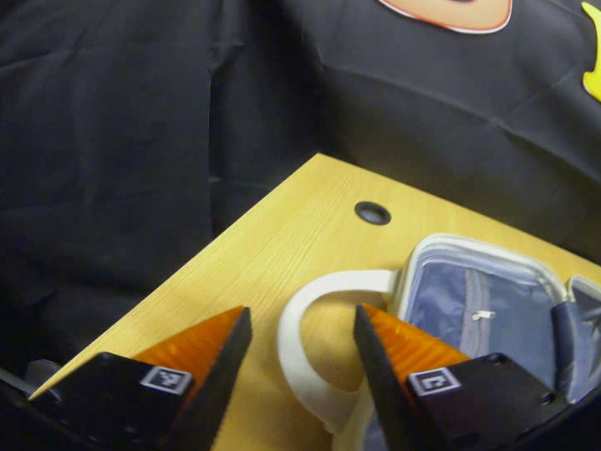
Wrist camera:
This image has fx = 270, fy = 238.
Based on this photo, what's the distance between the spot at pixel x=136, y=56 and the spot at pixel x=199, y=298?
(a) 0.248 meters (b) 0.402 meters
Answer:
(b)
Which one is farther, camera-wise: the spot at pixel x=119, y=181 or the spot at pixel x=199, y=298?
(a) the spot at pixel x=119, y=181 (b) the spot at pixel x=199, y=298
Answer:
(a)
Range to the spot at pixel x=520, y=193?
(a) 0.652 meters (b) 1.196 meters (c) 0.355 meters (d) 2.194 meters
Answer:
(c)
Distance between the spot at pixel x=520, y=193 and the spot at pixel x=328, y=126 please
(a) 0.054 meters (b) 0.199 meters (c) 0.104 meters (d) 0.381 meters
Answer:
(d)
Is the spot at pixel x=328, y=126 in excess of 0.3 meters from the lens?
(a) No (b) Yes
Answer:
(b)
